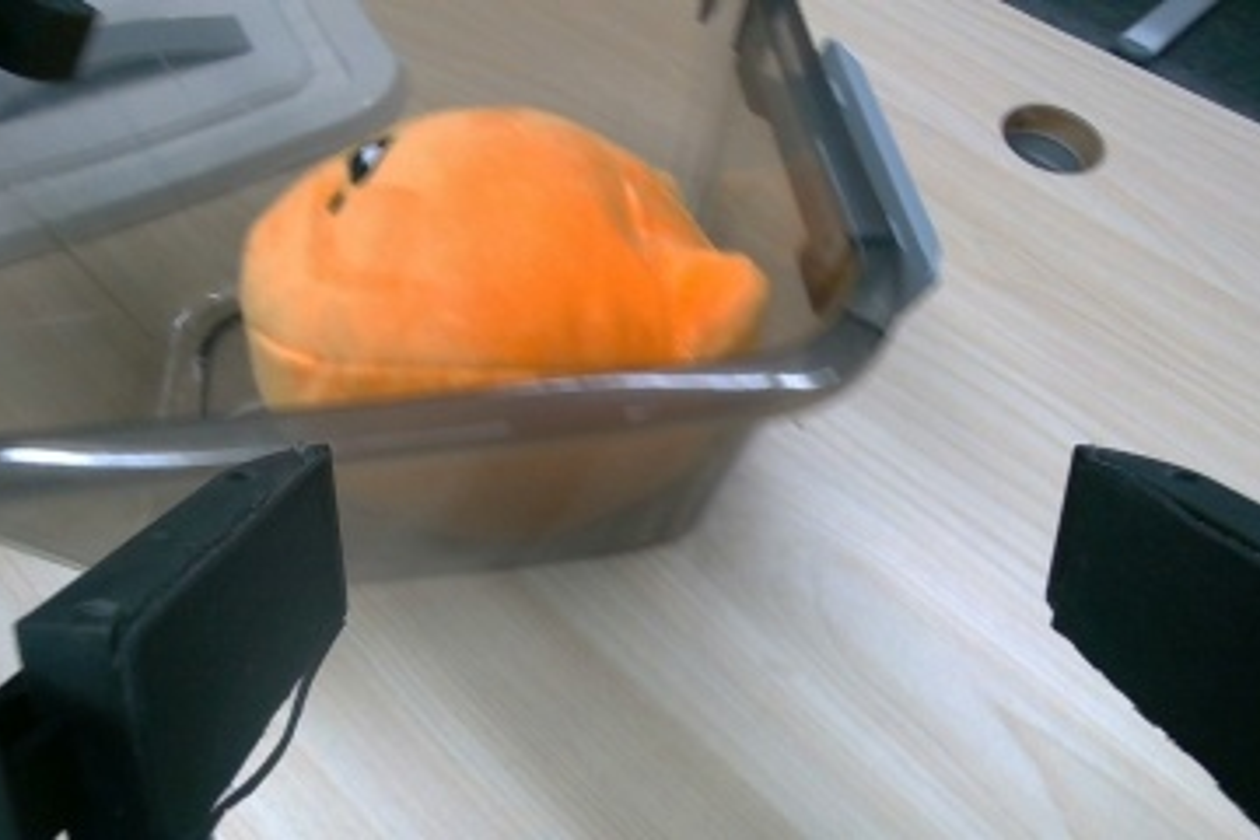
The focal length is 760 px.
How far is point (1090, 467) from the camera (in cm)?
8.2
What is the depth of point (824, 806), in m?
0.224
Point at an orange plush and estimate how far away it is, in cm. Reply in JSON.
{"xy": [484, 253], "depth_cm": 17.1}
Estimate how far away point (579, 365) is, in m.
0.174
